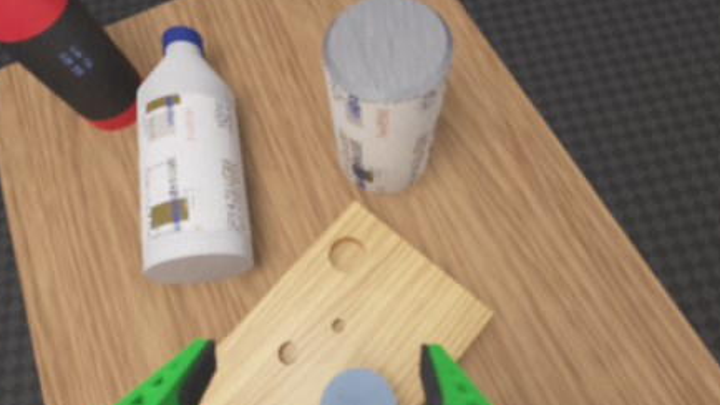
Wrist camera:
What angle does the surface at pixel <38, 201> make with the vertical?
About 90 deg
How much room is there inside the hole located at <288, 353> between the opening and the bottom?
About 1.3 cm
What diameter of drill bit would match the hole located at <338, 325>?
About 0.8 cm
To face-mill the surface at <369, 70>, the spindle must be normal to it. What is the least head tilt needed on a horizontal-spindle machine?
About 90 deg
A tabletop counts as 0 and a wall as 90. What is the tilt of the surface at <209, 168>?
About 38 deg
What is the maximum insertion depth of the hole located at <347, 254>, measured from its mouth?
About 1.3 cm
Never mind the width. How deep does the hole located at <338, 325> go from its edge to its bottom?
About 1.3 cm
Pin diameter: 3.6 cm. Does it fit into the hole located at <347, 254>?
No
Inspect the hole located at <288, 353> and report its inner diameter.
About 1.4 cm
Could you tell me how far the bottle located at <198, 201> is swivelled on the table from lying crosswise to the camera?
About 79 deg
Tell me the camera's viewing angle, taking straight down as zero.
About 21 deg
